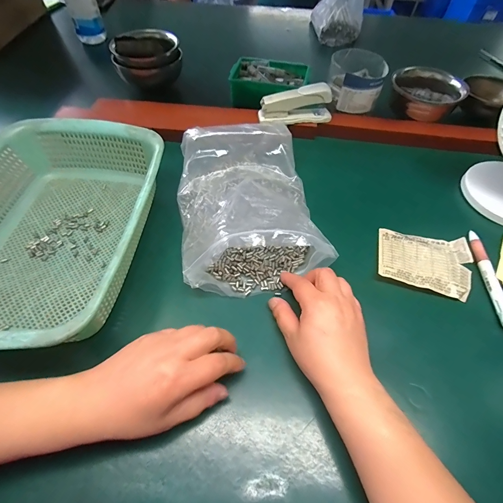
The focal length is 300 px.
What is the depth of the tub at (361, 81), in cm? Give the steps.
Edges: (356, 48), (356, 114)
True span: about 12.0 cm
Span in the image = 114 - 48 = 66 px
Depth = focal length * true span / span in the image = 300 * 12.0 / 66 = 54.5 cm
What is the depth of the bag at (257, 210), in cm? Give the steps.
Edges: (256, 123), (256, 294)
True span: about 22.3 cm
Span in the image = 294 - 123 = 171 px
Depth = focal length * true span / span in the image = 300 * 22.3 / 171 = 39.1 cm
